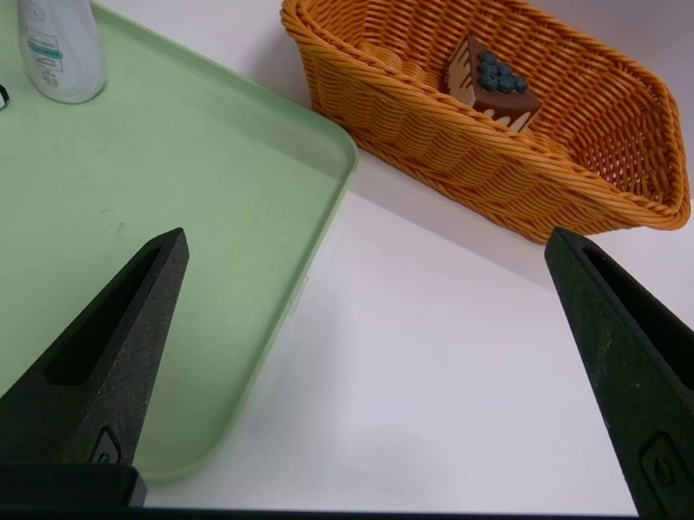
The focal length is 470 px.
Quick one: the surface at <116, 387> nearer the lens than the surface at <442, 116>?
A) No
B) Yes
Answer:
B
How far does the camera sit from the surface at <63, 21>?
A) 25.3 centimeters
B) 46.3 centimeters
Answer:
A
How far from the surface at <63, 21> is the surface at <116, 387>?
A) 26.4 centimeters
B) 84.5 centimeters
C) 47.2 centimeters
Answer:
A
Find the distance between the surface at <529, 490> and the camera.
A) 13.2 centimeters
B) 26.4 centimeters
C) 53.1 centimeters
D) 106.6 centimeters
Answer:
B
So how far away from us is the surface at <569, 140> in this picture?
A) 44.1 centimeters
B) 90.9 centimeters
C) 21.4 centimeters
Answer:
A
